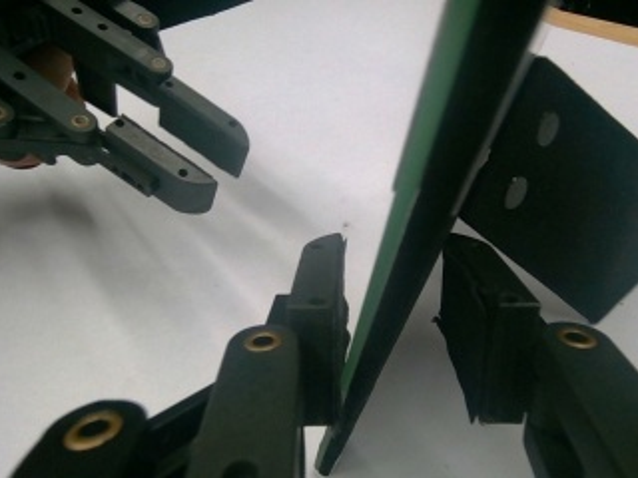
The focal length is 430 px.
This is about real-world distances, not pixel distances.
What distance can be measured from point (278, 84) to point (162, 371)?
0.244 metres

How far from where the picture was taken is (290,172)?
0.864 ft

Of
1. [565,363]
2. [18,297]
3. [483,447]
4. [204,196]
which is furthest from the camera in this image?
[18,297]

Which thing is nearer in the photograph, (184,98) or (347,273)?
(184,98)

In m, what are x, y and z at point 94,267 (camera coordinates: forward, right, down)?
(0.227, -0.111, 0.014)

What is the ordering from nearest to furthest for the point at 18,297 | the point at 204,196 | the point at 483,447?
the point at 483,447, the point at 204,196, the point at 18,297

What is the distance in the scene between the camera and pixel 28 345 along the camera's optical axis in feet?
0.649

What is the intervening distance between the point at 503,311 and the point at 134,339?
0.167m

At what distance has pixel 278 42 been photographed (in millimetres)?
406

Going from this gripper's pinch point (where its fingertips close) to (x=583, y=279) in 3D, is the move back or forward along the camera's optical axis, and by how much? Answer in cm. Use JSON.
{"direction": "forward", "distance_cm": 4.4}

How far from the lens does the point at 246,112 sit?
0.321 m

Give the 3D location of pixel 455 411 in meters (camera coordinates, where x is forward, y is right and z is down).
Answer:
(0.150, 0.049, 0.061)

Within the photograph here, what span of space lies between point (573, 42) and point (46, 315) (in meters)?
0.414

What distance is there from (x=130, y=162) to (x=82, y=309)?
8.6cm

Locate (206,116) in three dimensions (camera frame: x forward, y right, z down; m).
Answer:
(0.172, -0.043, -0.047)

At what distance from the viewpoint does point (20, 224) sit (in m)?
0.259

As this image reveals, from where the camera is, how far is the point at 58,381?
0.600 feet

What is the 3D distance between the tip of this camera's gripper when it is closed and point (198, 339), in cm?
11.0

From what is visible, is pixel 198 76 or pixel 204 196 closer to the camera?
pixel 204 196

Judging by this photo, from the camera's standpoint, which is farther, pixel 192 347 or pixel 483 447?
pixel 192 347

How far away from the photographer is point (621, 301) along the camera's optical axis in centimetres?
17.0

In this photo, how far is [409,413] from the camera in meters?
0.153

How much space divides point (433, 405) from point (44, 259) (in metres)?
0.205

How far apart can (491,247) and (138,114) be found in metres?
0.313

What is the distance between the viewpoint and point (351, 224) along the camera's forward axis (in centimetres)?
22.5

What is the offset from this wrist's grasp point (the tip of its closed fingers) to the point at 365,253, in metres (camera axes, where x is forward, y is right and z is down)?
(0.098, 0.004, 0.001)

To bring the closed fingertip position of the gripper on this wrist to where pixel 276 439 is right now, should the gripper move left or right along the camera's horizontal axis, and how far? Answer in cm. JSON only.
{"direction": "left", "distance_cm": 2.4}
